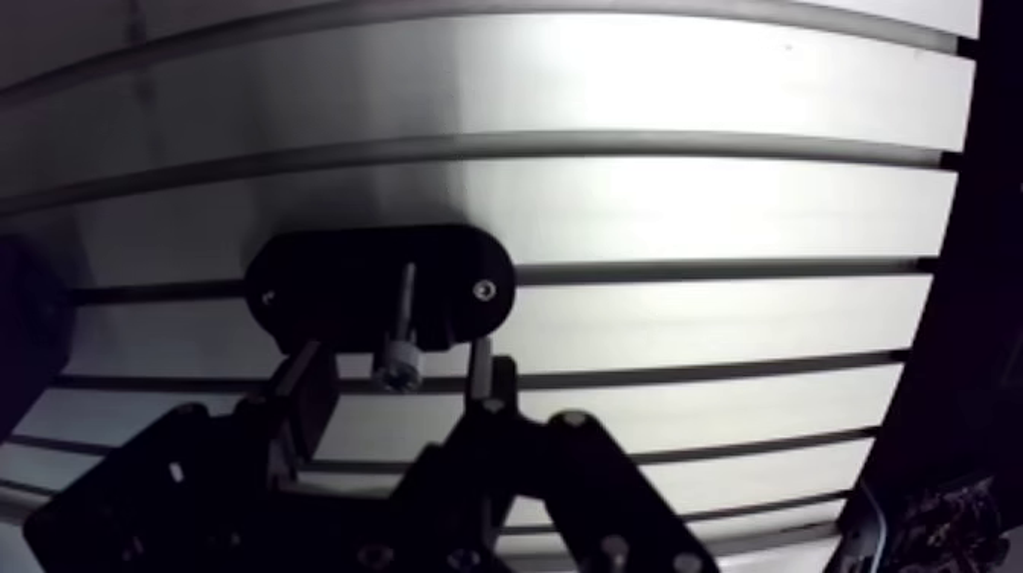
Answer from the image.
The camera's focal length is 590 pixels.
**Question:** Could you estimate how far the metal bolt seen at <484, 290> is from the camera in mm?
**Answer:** 208 mm

